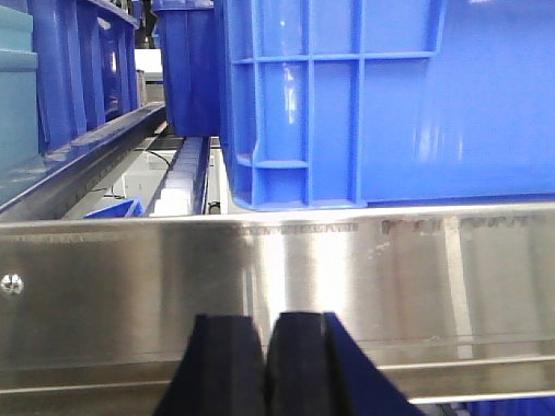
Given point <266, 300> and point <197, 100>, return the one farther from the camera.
point <197, 100>
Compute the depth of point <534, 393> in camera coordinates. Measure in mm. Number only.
272
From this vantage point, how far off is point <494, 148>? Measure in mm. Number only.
301
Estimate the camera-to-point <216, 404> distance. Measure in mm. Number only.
83
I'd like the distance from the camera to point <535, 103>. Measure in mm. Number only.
296
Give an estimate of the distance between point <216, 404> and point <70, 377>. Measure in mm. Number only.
179
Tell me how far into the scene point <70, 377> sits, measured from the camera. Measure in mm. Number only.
236
